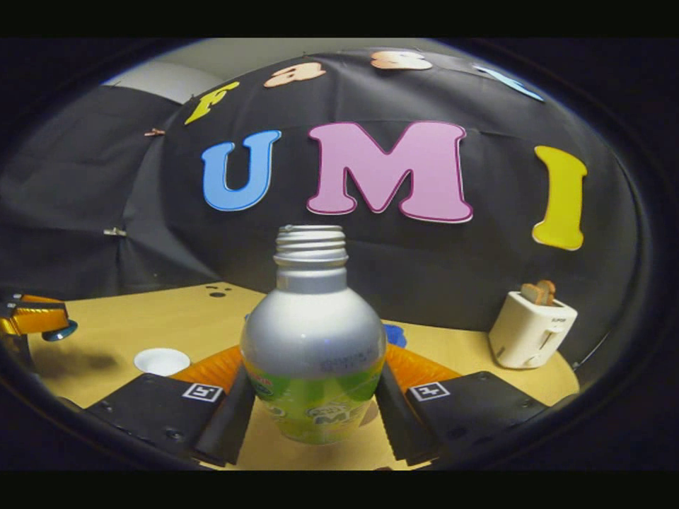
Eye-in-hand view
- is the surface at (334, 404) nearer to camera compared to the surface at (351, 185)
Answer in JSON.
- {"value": true}
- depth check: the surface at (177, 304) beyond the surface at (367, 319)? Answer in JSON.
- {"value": true}
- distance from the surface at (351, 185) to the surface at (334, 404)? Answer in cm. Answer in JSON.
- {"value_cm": 44.3}
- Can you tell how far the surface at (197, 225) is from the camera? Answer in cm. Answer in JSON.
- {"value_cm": 60.5}
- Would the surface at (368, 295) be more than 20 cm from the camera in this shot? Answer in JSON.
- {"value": true}
